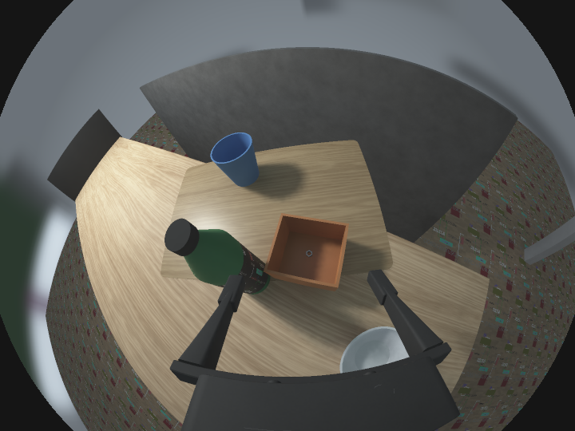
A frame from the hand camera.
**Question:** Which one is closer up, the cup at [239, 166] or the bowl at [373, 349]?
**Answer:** bowl

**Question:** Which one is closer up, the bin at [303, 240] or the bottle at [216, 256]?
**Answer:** bottle

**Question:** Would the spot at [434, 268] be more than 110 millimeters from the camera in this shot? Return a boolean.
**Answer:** true

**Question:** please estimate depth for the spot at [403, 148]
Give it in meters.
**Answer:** 0.478

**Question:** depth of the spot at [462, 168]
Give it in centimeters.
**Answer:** 38.4

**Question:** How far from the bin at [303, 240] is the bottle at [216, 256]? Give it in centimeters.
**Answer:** 17.9

